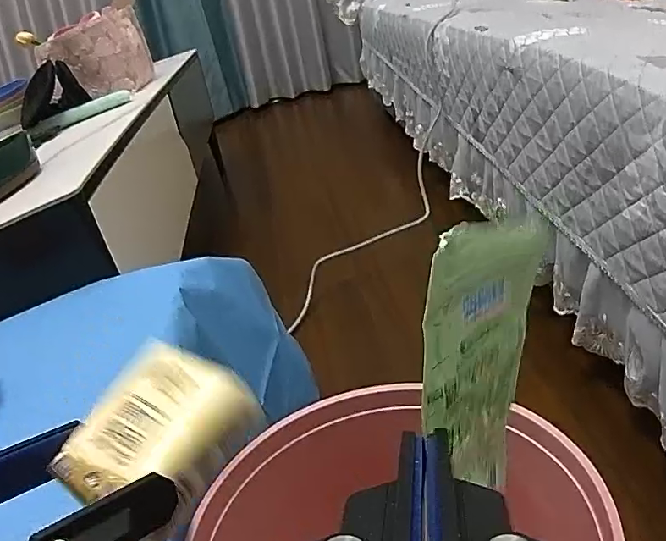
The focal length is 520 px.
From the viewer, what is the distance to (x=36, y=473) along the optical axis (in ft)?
0.542

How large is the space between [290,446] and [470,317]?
0.243 meters

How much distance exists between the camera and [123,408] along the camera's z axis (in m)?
0.173

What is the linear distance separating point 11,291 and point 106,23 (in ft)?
2.102

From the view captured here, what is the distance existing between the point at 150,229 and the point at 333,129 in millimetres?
1177

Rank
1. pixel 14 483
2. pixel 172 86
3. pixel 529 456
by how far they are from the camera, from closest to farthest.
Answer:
pixel 14 483 < pixel 529 456 < pixel 172 86

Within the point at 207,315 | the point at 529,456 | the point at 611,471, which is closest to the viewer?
the point at 529,456

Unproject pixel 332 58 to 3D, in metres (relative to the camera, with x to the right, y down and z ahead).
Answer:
(-0.030, -0.945, 2.198)

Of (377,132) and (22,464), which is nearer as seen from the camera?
(22,464)

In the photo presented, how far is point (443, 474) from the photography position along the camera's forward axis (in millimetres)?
97

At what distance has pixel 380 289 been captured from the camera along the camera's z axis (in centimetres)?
92.3

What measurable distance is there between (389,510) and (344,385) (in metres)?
0.667

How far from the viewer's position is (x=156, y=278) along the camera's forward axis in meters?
0.476

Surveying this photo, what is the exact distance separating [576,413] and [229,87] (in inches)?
79.47

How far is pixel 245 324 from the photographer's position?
525mm

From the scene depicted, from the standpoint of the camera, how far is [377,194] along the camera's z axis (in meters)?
1.246

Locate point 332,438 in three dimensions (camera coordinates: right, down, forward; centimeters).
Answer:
(-0.2, 11.4, 34.4)

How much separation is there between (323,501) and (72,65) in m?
0.928

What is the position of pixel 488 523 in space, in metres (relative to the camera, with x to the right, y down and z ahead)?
(0.027, 0.046, 0.083)

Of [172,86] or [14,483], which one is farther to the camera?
[172,86]

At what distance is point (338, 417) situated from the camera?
343mm

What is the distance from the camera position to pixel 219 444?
0.166 meters

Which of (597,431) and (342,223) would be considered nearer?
(597,431)
